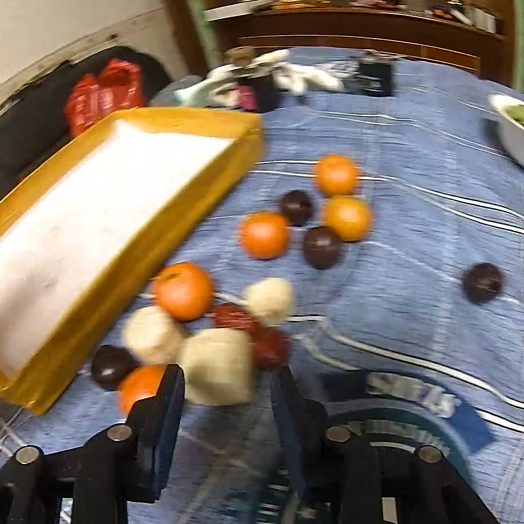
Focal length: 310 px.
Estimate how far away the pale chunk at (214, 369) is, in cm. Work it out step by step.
True span: about 3.9 cm
Edge pixels: (212, 328), (217, 406)
Apparent span = sqrt((217 - 212)^2 + (406 - 328)^2) = 78 px
Depth = focal length * true span / apparent span = 310 * 3.9 / 78 = 15.5 cm
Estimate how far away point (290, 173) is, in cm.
26.5
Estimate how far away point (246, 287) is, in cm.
20.0
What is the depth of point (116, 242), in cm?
25.9
